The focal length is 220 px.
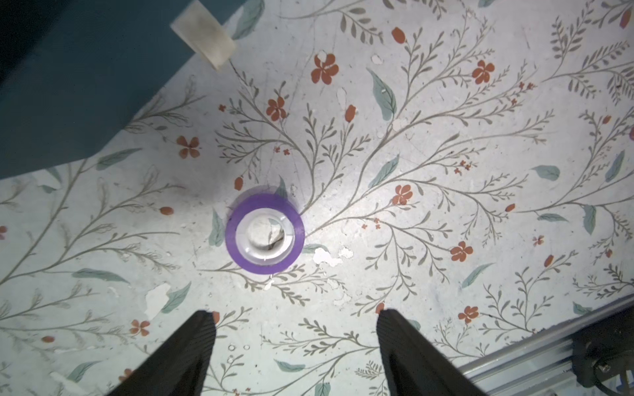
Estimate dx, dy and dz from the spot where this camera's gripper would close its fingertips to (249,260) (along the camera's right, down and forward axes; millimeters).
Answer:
(-36, -9, 58)

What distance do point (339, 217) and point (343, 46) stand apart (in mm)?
99

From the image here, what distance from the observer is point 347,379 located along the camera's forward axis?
19.5cm

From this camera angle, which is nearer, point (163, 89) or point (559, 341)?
point (163, 89)

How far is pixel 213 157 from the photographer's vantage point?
0.137 metres

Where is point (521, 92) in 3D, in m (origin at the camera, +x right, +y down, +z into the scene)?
(0.145, -0.064, 0.146)

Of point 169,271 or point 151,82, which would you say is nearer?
point 151,82

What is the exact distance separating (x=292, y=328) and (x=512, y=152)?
20.2 cm

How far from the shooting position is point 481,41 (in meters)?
0.136

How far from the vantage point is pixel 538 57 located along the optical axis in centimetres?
14.1

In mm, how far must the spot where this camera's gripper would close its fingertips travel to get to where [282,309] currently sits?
81

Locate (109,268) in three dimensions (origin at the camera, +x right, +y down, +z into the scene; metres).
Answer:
(-0.128, 0.045, 0.148)

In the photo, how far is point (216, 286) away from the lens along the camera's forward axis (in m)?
0.159

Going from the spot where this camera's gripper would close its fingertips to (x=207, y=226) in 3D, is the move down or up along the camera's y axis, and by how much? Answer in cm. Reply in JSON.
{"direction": "up", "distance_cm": 3.2}

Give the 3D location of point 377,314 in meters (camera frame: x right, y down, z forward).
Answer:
(0.061, 0.089, 0.179)

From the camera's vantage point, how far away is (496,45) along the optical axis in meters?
0.137

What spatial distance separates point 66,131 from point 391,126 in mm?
160

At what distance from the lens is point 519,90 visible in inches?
5.72

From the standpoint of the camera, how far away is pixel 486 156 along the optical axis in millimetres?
155

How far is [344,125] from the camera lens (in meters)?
0.140

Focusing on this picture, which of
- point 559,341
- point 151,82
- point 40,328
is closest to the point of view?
point 151,82

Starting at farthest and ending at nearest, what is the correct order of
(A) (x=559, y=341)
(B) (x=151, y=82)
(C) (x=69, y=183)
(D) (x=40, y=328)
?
1. (A) (x=559, y=341)
2. (D) (x=40, y=328)
3. (C) (x=69, y=183)
4. (B) (x=151, y=82)

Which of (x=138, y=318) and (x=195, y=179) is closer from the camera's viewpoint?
(x=195, y=179)

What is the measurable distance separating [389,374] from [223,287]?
0.116 metres

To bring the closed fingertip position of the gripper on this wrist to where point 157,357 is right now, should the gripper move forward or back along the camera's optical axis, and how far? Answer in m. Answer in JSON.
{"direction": "back", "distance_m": 0.039}

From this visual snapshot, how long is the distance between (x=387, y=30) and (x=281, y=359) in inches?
9.14

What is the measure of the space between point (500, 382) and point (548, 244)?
0.147 metres
